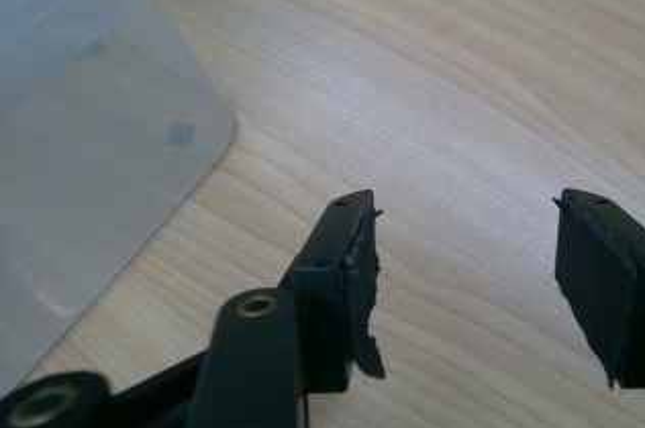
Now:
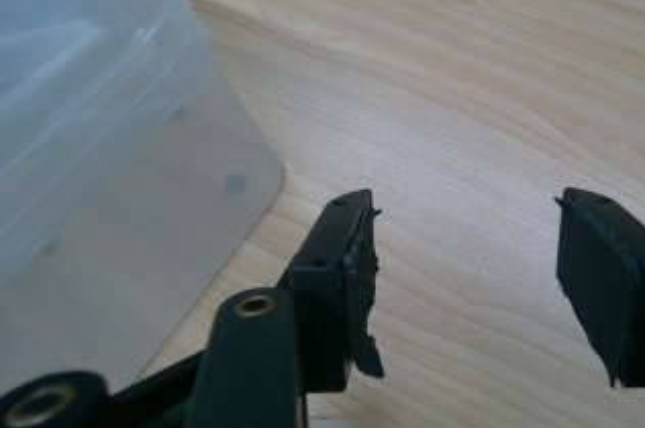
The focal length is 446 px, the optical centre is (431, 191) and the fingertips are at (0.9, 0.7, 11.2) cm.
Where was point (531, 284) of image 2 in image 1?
[496, 266]
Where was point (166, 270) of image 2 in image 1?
[95, 226]
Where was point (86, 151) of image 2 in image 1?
out of view
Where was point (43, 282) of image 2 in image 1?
out of view
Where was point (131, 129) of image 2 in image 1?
[34, 58]
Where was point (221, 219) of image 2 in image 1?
[159, 173]
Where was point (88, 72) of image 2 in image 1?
out of view
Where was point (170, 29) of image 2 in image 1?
out of view
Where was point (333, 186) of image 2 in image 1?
[291, 145]
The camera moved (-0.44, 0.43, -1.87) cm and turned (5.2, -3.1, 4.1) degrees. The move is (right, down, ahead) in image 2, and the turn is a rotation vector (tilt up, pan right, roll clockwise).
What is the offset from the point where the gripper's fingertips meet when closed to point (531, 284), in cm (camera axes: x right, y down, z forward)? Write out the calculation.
In image 1: (496, 266)
Lens distortion: small
Without the rotation = (496, 266) rotated by (-5.2, 3.1, -4.1) degrees = (529, 303)
Parallax in y = 303 - 284 = 19 px
Pixels from centre = 303 - 191 = 112 px
Depth = (focal length * move down - pixels from centre * move ahead) / parallax = (446 * 0.43 - 112 * (-1.87)) / 19 = (191.78 - (-209.44)) / 19 = 401.22 / 19 = 21.1 cm
Right of the camera = (x - centre x) * depth / focal length = (531 - 431) * 21.1 / 446 = 4.7 cm
Down from the camera = (y - centre y) * depth / focal length = (284 - 191) * 21.1 / 446 = 4.4 cm
Offset = (right, down, depth) - fingertips = (4.7, 4.4, 21.1) - (0.9, 0.7, 11.2) = (3.8, 3.7, 9.9) cm
If I closed now, would that point be between the fingertips? no
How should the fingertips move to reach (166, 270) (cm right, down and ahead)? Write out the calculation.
In image 1: (95, 226)
Lens distortion: small
Without the rotation = (95, 226) rotated by (-5.2, 3.1, -4.1) degrees = (132, 288)
Parallax in x = 132 - 166 = -34 px
Pixels from centre = 132 - 431 = -299 px
Depth = (focal length * move right - pixels from centre * move ahead) / parallax = (446 * (-0.44) - (-299) * (-1.87)) / (-34) = (-196.24 - 559.13) / (-34) = -755.37 / (-34) = 22.2 cm
Right of the camera ≈ -13.4 cm
Down from the camera ≈ 4.0 cm
Offset = (right, down, depth) - fingertips = (-13.4, 4.0, 22.2) - (0.9, 0.7, 11.2) = (-14.3, 3.3, 11.0) cm
If I closed now, would that point be between the fingertips? no
